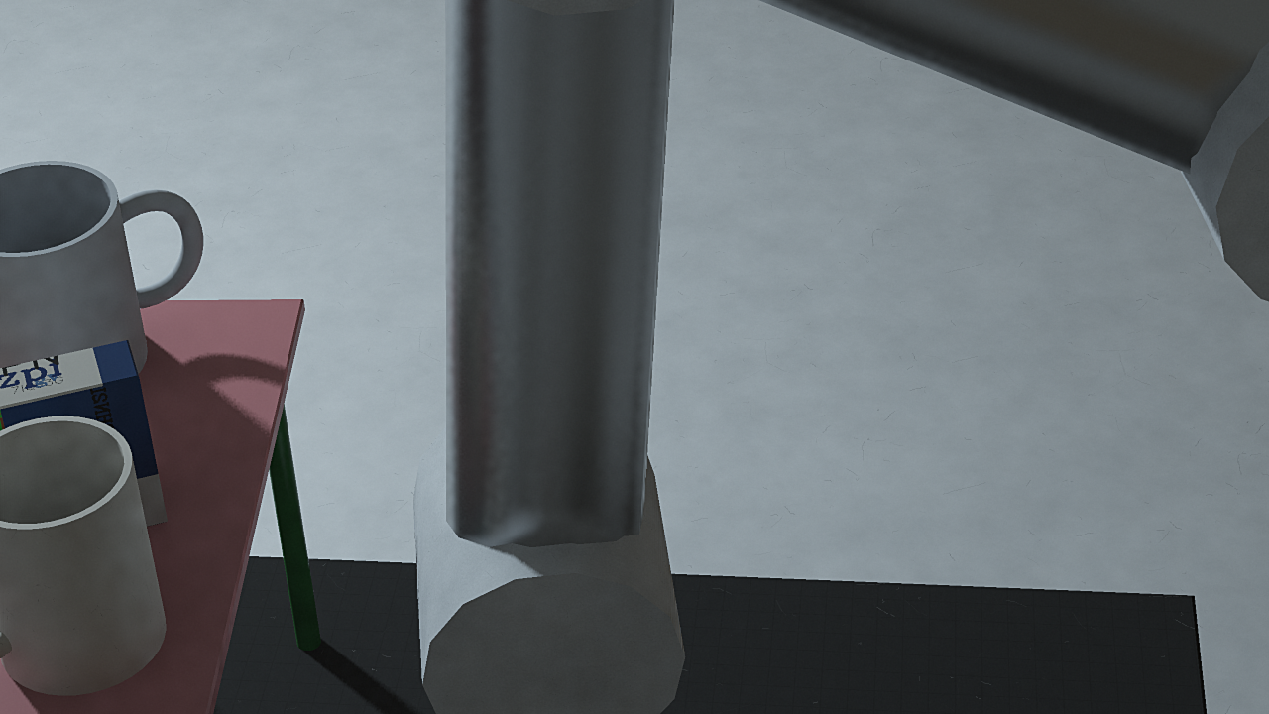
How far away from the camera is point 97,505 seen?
96.3 cm

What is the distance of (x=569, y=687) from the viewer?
1.017 m

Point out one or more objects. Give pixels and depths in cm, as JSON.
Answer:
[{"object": "mug", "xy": [80, 271], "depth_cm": 111.4}]

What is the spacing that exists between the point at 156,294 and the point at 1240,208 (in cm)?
53.5

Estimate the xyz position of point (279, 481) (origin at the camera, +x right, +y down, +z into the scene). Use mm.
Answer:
(-173, 60, 1237)

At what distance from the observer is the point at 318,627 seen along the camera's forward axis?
1.305 metres

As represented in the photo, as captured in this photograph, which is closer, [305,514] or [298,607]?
[298,607]

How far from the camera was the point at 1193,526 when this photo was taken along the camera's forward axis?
2352 mm

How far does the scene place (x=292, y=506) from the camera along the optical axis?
1248mm

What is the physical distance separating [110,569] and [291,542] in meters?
0.283

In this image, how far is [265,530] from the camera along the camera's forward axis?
2395mm

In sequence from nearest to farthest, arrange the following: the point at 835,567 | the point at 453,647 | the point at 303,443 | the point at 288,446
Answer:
the point at 453,647
the point at 288,446
the point at 835,567
the point at 303,443

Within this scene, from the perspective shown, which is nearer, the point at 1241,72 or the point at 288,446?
the point at 1241,72

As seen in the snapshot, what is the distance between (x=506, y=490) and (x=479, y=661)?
2.90 inches

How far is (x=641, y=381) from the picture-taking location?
971 mm

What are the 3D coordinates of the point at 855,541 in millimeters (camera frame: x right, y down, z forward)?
(204, 171, 2352)

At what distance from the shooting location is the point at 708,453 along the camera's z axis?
2.460 meters

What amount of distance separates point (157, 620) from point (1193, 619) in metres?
0.554
